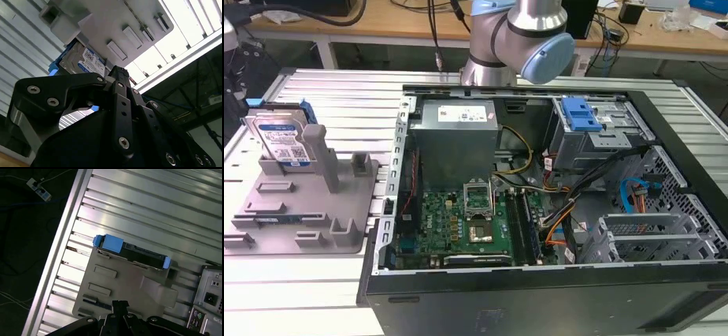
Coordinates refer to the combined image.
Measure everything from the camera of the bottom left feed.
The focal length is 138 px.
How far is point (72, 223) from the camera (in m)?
0.35
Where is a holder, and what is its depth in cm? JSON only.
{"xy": [118, 280], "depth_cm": 33.9}
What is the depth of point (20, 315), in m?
1.16
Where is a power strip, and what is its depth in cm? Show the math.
Location: (38, 190)
Endpoints: (28, 180), (50, 199)
Size in pixels = sqrt((50 - 28)^2 + (199 - 180)^2) = 29 px
Real size: about 24.2 cm
Distance from the camera = focal length * real size / size in pixels = 138 * 24.2 / 29 = 115.2 cm
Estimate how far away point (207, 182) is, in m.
0.36
